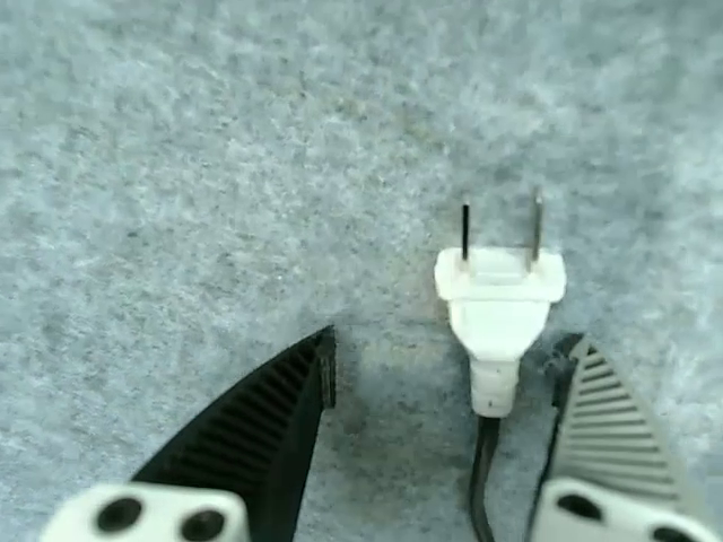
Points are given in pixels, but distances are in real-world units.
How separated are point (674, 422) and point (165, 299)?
128 mm

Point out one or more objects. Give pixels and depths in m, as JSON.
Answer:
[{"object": "white two-prong plug", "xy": [499, 298], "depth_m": 0.100}]

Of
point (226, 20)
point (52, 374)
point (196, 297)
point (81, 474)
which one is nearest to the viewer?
point (226, 20)

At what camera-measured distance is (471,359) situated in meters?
0.110

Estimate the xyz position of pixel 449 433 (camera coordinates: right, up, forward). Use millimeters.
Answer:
(24, -44, 139)

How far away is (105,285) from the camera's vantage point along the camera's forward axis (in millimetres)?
126

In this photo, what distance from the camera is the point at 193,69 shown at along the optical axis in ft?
0.307

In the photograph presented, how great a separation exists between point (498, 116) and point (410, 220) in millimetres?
26

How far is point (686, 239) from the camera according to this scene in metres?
0.098

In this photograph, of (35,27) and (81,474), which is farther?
(81,474)

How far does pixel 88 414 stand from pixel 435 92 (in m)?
0.141

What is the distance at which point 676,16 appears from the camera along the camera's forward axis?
0.078 m

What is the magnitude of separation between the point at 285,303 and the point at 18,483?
0.149 m

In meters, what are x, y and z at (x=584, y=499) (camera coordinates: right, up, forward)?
(0.031, -0.032, 0.072)

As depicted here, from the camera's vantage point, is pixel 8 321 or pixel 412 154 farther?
pixel 8 321

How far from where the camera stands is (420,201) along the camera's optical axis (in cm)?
10.1

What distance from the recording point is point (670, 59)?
81 millimetres

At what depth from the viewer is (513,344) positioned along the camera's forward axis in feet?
0.335
